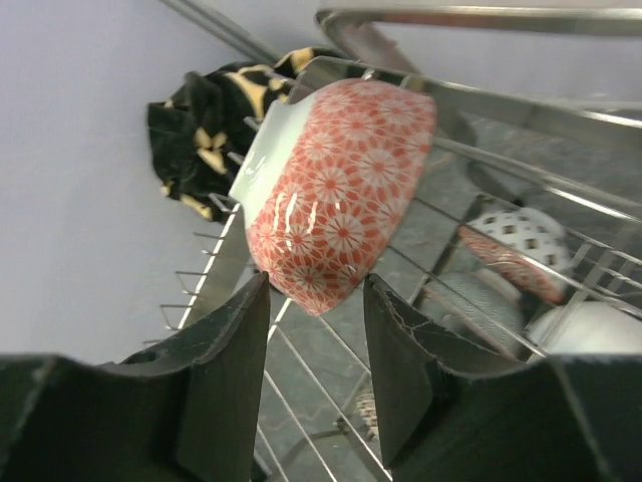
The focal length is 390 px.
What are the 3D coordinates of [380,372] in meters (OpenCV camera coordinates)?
(0.016, 0.035, 0.106)

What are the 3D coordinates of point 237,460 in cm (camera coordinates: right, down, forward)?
(-1.9, 4.9, 8.8)

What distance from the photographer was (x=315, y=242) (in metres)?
0.138

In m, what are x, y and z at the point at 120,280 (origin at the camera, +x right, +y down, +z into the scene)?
(-0.387, 0.074, 0.754)

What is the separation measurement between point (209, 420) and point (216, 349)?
17mm

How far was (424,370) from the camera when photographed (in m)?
0.065

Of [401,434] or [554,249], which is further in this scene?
[554,249]

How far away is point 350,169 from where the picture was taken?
13.6 cm

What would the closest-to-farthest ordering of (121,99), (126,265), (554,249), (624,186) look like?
1. (554,249)
2. (624,186)
3. (121,99)
4. (126,265)

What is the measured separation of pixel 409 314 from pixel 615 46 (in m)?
0.438

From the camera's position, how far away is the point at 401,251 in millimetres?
615

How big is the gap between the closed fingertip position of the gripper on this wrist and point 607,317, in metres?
0.273

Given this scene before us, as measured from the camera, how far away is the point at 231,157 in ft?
2.110

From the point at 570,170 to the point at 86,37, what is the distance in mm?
724

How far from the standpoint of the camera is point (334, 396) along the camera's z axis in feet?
2.116

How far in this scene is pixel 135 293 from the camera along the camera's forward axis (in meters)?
0.779

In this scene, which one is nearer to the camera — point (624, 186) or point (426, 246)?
point (624, 186)

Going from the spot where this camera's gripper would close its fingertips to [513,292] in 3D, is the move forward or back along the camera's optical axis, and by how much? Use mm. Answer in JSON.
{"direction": "forward", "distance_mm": 250}

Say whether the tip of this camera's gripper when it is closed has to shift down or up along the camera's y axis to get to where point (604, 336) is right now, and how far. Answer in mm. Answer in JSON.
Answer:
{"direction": "down", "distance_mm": 55}

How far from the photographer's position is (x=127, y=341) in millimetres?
798

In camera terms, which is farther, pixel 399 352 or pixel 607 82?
pixel 607 82

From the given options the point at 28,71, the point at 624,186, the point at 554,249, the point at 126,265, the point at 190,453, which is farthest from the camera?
the point at 126,265

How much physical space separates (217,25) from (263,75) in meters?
0.210

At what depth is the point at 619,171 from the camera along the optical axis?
1.412 ft

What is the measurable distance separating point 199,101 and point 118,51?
0.658ft

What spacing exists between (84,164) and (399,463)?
0.733m

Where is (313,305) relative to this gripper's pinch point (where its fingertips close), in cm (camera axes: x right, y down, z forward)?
(-0.1, 0.7, 0.0)
